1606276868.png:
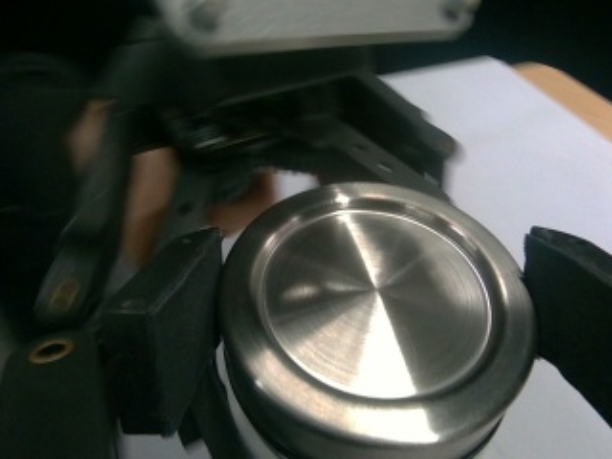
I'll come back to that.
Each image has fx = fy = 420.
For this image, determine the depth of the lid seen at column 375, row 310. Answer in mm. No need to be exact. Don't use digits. eighty millimetres
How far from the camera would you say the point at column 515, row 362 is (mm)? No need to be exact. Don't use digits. seventy-four millimetres
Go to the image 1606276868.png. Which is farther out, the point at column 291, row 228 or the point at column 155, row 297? the point at column 291, row 228
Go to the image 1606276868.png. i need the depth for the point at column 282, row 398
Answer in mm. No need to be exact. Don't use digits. seventy millimetres
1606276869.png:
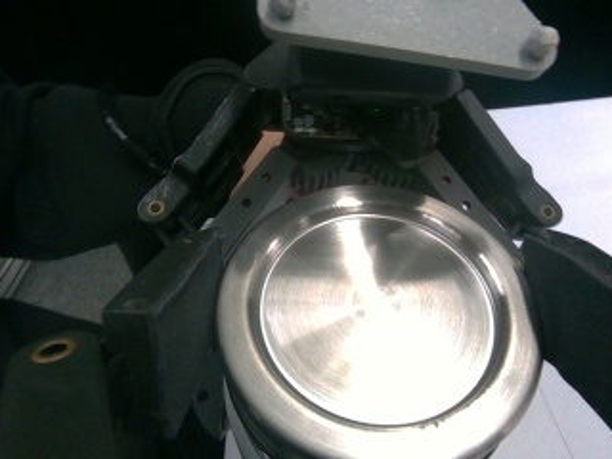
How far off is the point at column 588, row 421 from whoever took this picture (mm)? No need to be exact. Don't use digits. two hundred thirty-seven millimetres
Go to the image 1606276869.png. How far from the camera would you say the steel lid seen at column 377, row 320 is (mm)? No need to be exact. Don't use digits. eighty-one millimetres
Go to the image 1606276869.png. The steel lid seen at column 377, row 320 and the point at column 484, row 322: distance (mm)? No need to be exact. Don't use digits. twenty-two millimetres
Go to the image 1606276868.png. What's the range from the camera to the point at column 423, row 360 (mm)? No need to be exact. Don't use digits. seventy-four millimetres
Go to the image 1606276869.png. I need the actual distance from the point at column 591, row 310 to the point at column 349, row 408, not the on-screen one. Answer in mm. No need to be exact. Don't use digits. forty-seven millimetres
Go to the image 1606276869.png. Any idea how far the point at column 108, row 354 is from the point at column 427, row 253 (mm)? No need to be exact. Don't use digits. sixty-two millimetres
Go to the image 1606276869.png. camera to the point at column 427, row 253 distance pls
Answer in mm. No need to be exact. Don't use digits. eighty-eight millimetres
